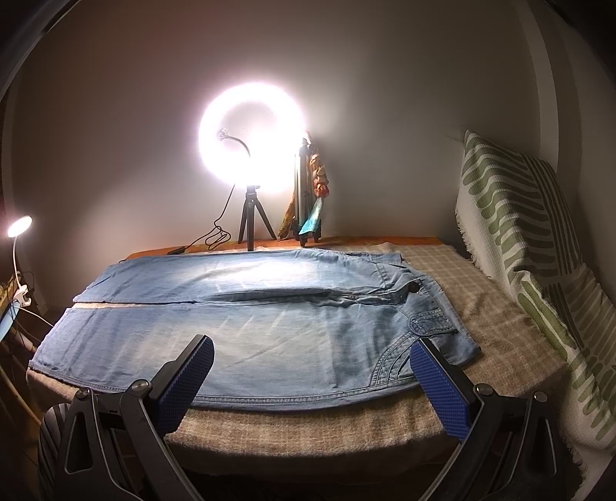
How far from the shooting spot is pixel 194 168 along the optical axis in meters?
0.627

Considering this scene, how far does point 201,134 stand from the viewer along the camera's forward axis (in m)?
0.510

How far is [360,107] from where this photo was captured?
0.611 meters

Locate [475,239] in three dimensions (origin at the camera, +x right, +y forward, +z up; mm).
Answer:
(535, 638, 87)

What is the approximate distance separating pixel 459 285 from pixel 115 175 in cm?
112.2

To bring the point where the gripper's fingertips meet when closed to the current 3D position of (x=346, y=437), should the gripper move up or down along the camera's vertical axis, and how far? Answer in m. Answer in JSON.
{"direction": "down", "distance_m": 0.160}

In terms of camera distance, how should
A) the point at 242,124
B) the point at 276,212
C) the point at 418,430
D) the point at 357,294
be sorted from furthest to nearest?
the point at 276,212
the point at 242,124
the point at 357,294
the point at 418,430

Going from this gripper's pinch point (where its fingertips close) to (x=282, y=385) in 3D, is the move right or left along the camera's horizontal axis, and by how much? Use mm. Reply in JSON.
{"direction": "left", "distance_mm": 38}

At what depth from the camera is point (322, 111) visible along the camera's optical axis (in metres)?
0.613

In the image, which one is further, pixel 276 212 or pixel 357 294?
pixel 276 212

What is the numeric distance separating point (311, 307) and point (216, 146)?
49.0 centimetres

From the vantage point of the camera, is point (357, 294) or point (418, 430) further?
point (357, 294)

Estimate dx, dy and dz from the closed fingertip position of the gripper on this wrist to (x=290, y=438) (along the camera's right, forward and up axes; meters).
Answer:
(-0.025, 0.091, -0.161)

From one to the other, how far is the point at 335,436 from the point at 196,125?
797mm

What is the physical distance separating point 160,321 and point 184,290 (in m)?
0.115

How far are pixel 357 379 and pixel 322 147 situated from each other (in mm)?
640

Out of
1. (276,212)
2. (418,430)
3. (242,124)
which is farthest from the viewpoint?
(276,212)

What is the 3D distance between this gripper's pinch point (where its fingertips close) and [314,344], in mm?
235

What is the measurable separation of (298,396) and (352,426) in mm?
78

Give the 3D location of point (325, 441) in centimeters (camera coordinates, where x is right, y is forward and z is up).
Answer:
(1.7, 21.6, -19.9)

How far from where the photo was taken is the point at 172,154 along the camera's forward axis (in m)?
0.591

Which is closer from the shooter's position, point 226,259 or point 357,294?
point 357,294

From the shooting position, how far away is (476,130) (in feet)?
2.077

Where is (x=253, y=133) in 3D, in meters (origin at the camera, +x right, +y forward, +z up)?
(-0.160, 0.579, 0.367)

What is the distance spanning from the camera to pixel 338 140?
66.2 centimetres

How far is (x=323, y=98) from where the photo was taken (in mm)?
590

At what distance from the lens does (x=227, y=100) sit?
19.04 inches
